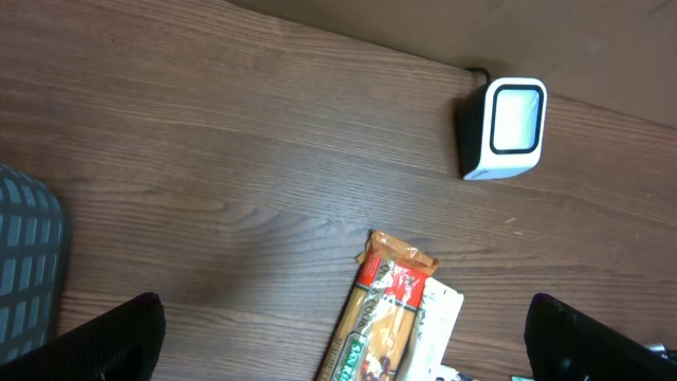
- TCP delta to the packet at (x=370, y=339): right 3.6 centimeters, down 26.0 centimeters, forward 21.5 centimeters
